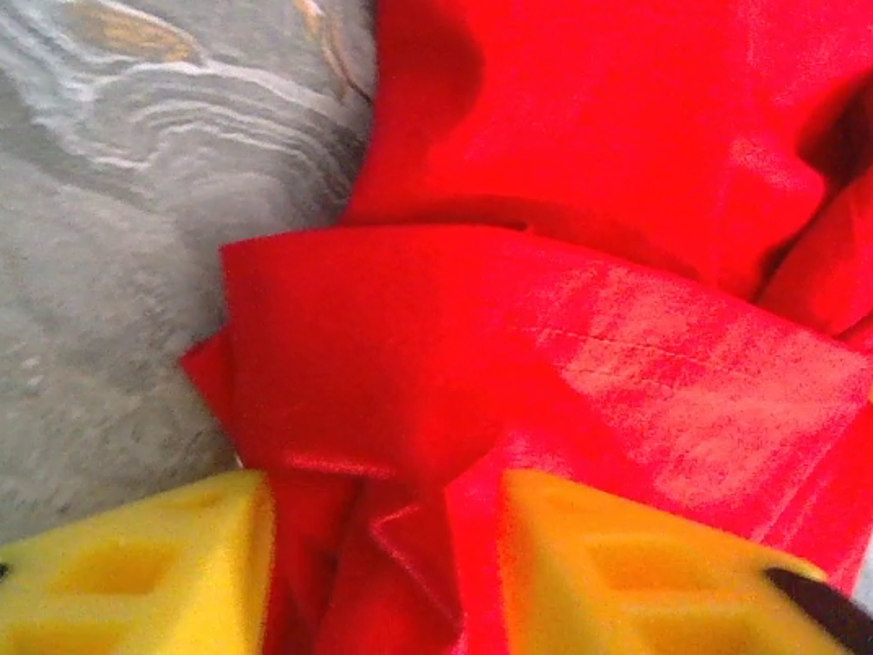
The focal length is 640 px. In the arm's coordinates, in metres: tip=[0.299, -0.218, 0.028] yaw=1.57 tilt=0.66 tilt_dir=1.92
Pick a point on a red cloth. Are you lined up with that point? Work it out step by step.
Red cloth: pixel (621, 170)
Going straight down, the gripper lands at: (383, 505)
Error right in the picture ≈ 0.044 m
Error up in the picture ≈ 0.046 m
Picture right, in the arm's axes = (cos(yaw), sin(yaw)) = (cos(1.57), sin(1.57)) = (0.001, 1.000)
Picture up, in the arm's axes = (-sin(yaw), cos(yaw)) = (-1.000, 0.001)
Move = error right · picture right + error up · picture up = 0.044 · (0.001, 1.000) + 0.046 · (-1.000, 0.001) = (-0.046, 0.044) m
Goal = tip + move = (0.299, -0.218) + (-0.046, 0.044) = (0.253, -0.174) m
Length of the move = √((-0.046)² + 0.044²) = 0.064 m
Lined up (within 0.02 m)? 0.064 ≥ 0.02, so no
